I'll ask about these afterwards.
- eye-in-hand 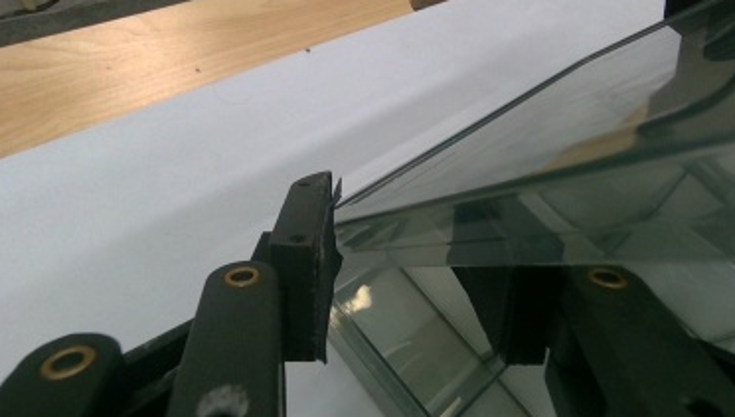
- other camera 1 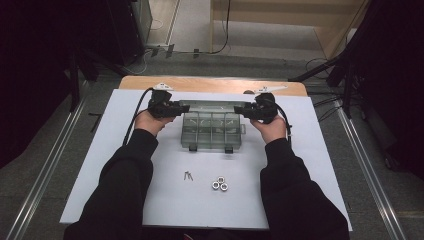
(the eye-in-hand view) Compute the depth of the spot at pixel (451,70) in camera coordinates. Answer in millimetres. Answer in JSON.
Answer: {"value_mm": 284}
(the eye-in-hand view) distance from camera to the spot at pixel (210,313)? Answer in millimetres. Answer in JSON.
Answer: {"value_mm": 66}
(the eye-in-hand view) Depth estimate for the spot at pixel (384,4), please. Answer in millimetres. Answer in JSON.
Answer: {"value_mm": 347}
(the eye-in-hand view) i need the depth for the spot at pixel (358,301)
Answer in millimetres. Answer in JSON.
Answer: {"value_mm": 185}
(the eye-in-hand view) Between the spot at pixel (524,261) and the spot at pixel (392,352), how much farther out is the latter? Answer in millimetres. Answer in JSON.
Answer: {"value_mm": 97}
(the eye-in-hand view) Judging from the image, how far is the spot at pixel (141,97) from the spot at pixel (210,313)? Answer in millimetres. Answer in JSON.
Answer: {"value_mm": 226}
